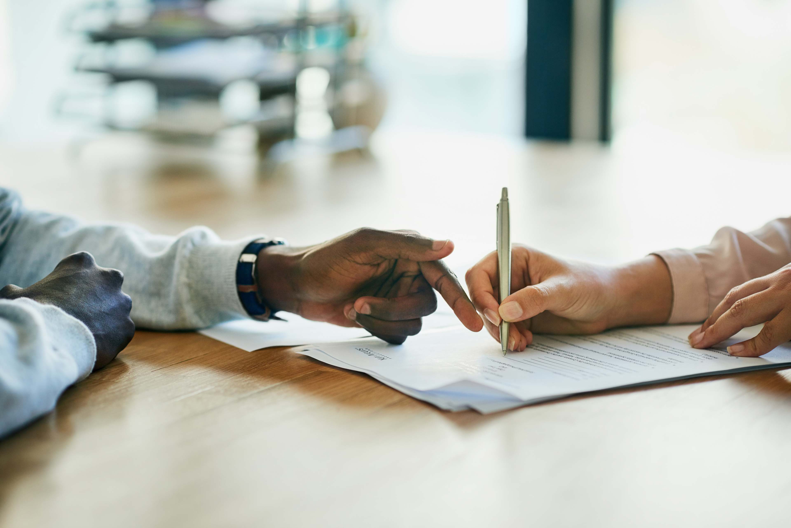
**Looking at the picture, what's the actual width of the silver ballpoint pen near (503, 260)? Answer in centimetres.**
I'd say 1 centimetre.

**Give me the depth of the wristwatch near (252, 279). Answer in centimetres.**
101 centimetres or so.

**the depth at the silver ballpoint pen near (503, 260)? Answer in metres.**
0.89 metres.

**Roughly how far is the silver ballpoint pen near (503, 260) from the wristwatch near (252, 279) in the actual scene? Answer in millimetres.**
It comes to 243 millimetres.

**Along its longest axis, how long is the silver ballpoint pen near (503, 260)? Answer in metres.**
It's about 0.13 metres long.

